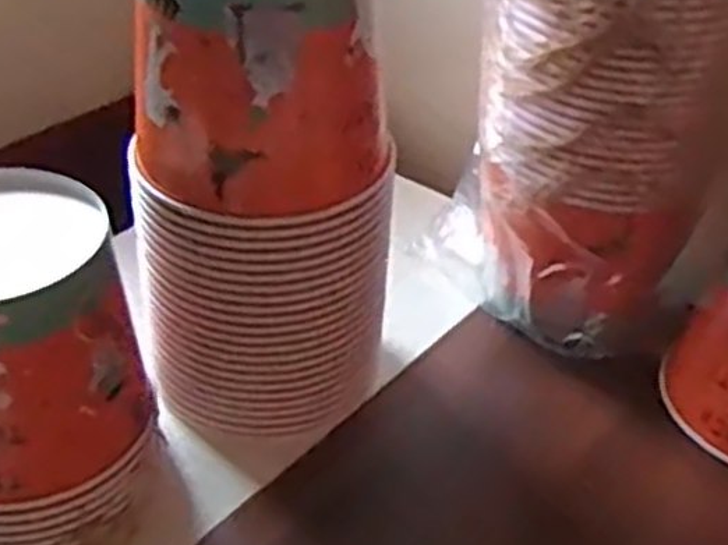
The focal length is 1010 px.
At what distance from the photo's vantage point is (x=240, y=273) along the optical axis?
60.9cm

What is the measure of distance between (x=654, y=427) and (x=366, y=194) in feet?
0.922

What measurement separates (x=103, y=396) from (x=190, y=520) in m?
0.103

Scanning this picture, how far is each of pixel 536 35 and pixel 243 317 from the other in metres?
0.257

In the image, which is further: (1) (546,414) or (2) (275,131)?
(1) (546,414)

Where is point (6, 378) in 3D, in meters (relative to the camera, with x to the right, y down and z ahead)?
(-0.187, 0.056, 0.518)

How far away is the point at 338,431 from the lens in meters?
0.684

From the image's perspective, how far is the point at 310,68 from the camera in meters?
0.543

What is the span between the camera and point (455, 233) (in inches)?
33.11

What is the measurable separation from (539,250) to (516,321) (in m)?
0.088

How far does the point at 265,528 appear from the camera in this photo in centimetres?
61.5

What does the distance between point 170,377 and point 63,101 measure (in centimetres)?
50.5

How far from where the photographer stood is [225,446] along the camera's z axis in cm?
67.7

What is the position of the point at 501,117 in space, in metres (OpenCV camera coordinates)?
(0.096, -0.109, 0.722)

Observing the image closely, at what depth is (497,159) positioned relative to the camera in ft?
2.356

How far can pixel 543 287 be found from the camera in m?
0.727

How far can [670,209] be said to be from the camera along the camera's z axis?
70.8 centimetres

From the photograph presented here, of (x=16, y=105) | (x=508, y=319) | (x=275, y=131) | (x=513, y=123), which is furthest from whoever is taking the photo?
(x=16, y=105)

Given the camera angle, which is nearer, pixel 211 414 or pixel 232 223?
pixel 232 223

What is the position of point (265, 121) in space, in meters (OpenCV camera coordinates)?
(-0.054, -0.082, 0.552)

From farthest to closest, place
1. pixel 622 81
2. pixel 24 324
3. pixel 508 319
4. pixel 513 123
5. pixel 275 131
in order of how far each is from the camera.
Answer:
pixel 508 319 → pixel 513 123 → pixel 622 81 → pixel 275 131 → pixel 24 324

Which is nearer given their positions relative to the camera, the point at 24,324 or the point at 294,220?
the point at 24,324

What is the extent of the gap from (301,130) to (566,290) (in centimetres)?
26.0
